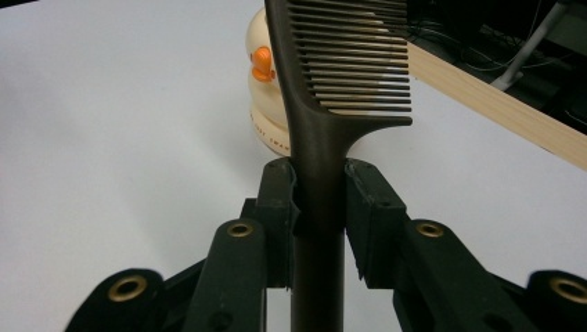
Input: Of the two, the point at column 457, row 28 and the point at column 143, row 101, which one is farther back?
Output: The point at column 457, row 28.
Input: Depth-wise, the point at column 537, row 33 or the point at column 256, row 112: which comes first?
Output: The point at column 256, row 112.
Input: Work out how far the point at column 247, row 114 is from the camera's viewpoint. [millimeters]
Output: 285 mm.
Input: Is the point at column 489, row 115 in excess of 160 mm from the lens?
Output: Yes.
